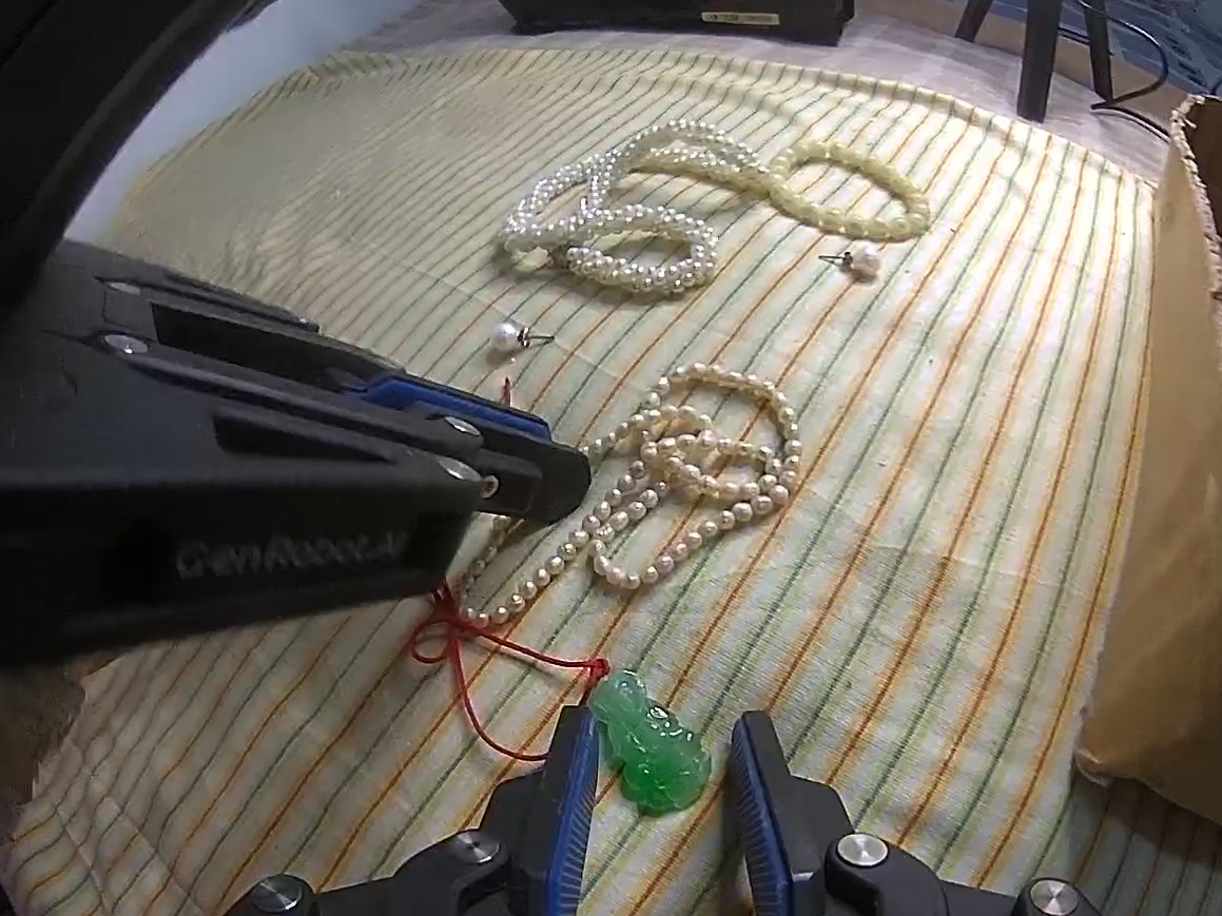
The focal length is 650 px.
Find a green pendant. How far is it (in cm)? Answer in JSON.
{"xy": [648, 745], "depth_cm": 12.3}
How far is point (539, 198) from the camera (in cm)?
20.9
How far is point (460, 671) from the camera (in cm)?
13.5
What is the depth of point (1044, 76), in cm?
22.6
